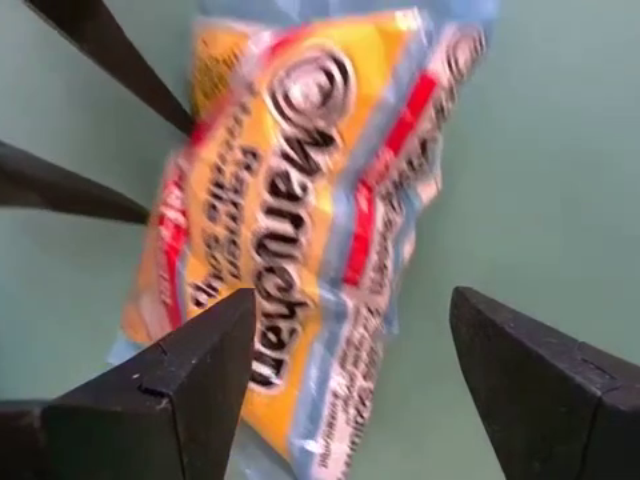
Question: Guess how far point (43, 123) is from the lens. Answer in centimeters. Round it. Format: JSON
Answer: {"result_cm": 22}

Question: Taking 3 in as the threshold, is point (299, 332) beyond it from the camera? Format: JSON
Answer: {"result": true}

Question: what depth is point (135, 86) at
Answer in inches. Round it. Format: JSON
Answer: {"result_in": 6}

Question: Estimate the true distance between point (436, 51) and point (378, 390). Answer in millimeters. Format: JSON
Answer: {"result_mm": 110}

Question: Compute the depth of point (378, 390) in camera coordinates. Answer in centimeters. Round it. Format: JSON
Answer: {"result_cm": 15}

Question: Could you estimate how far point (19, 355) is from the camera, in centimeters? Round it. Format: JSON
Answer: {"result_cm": 22}

